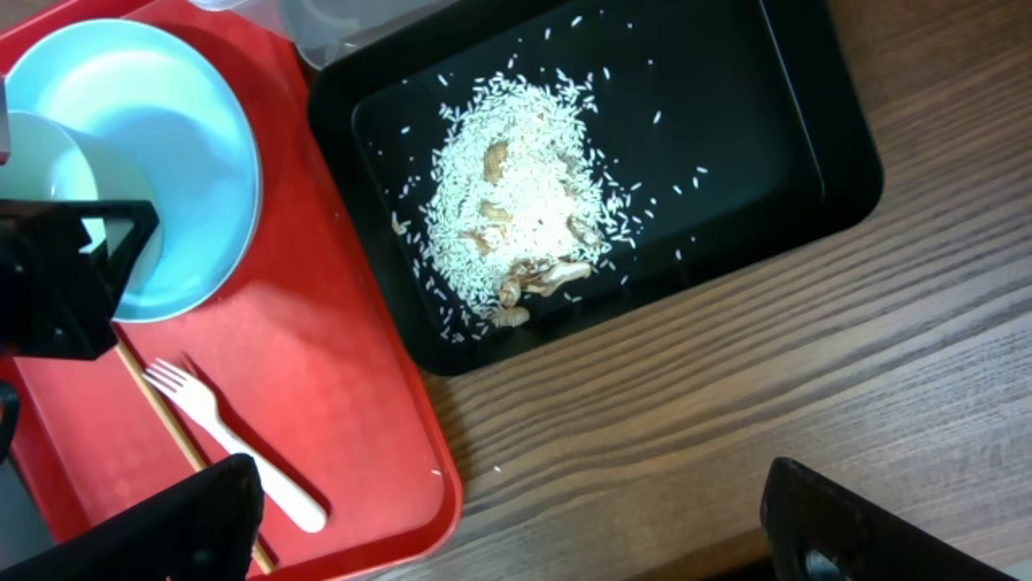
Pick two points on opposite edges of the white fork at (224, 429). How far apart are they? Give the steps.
True size ≈ 16.0 cm
Opposite edges: (156, 363), (323, 525)
Apparent size = √((323 − 156)² + (525 − 363)²) = 233 px
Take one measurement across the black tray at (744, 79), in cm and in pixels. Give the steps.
True size ≈ 27.4 cm
Opposite edges: (357, 228), (837, 43)
Apparent size = √((837 − 357)² + (228 − 43)²) = 514 px
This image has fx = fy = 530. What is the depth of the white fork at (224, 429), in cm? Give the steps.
Depth = focal length × true size / apparent size = 530 × 16.0 / 233 = 36.4 cm
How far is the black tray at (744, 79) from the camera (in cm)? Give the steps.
Depth = focal length × true size / apparent size = 530 × 27.4 / 514 = 28.3 cm
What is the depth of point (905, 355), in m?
0.310
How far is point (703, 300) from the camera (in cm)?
31.9
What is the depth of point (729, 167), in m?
0.304
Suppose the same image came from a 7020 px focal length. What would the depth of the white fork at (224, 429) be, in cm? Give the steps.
Depth = focal length × true size / apparent size = 7020 × 16.0 / 233 = 482.1 cm
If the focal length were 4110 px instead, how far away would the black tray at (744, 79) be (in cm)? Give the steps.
Depth = focal length × true size / apparent size = 4110 × 27.4 / 514 = 219.1 cm
